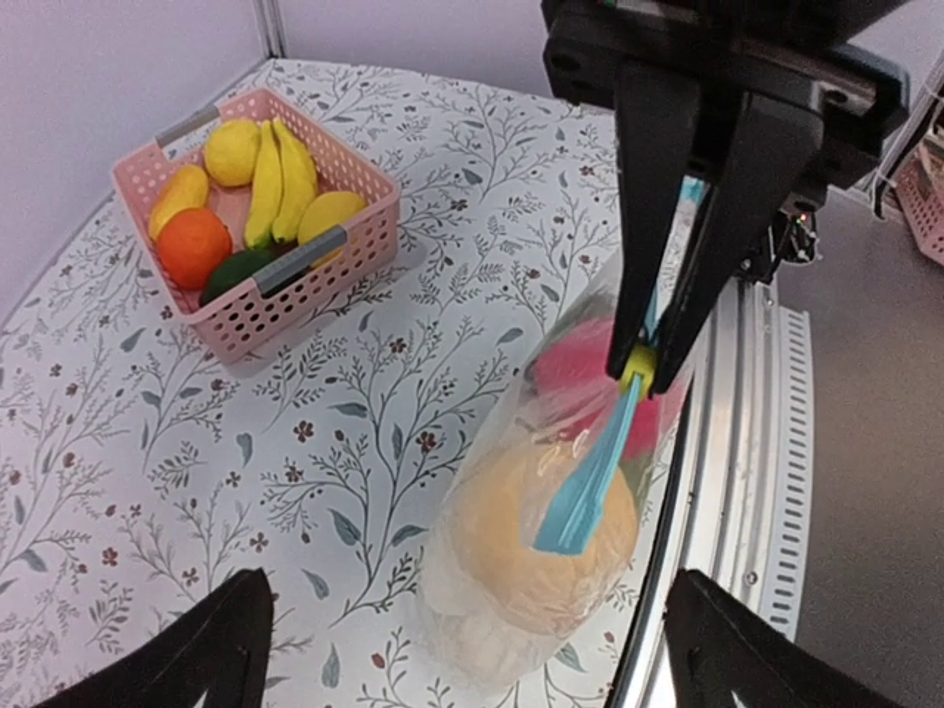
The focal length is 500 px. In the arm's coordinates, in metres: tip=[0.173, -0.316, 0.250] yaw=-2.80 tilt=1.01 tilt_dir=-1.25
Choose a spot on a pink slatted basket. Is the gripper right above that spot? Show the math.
Pink slatted basket: at (286, 288)
Where the gripper would land: (454, 624)
Offset right in the image ≈ -0.139 m
Offset up in the image ≈ 0.239 m
Image right, in the arm's axes = (cos(yaw), sin(yaw)) = (cos(-2.80), sin(-2.80)) = (-0.942, -0.335)
Image up, in the arm's axes = (-sin(yaw), cos(yaw)) = (0.335, -0.942)
Move = offset right × image right + offset up × image up = -0.139 × (-0.942, -0.335) + 0.239 × (0.335, -0.942) = (0.211, -0.179) m
New position = tip + move = (0.173, -0.316) + (0.211, -0.179) = (0.384, -0.495) m
Distance to move = √(0.211² + (-0.179)²) = 0.277 m
Lined up (within 0.02 m)? 0.277 ≥ 0.02, so no
